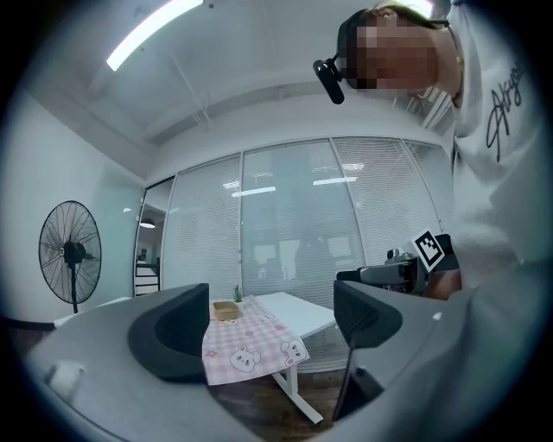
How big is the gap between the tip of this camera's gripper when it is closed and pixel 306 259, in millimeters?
1017

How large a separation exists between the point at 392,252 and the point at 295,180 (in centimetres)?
116.8

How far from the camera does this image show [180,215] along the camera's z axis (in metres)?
1.43

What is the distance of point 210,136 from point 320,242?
2.18m

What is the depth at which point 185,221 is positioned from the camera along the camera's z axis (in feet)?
4.56

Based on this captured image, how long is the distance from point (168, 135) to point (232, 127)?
63.34 inches

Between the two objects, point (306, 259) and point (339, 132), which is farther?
point (339, 132)

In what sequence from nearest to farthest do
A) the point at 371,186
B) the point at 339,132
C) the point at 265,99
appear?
the point at 371,186 < the point at 339,132 < the point at 265,99

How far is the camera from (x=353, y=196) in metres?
1.14

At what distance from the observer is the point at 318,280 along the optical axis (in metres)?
0.99

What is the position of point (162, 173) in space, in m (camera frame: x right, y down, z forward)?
(-1.909, -0.779, 1.715)

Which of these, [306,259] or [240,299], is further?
[306,259]

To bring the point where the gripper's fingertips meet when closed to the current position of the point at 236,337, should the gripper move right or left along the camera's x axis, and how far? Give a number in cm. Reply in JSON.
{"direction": "left", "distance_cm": 15.5}

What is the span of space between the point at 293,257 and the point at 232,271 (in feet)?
1.90

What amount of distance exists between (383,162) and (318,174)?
82.2 centimetres

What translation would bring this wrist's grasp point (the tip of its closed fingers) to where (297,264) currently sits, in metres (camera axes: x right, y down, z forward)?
(0.168, 0.321, 0.950)

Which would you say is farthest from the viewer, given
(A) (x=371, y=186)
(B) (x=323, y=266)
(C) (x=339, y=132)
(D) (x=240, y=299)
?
(C) (x=339, y=132)

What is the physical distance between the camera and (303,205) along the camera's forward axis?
1192 mm

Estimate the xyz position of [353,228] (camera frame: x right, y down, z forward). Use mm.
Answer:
(681, 72, 1057)

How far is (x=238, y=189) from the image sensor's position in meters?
1.37

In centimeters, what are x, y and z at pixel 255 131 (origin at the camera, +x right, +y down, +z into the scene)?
(-29.3, -121.7, 157.8)

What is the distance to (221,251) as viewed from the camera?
120.2cm

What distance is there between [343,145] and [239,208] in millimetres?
1385

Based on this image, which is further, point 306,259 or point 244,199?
point 244,199

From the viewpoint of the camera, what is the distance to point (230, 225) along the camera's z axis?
1.26m

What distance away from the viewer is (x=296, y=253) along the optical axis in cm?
108.6

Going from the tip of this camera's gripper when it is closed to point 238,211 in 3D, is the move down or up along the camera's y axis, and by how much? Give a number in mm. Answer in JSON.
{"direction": "up", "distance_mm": 147}
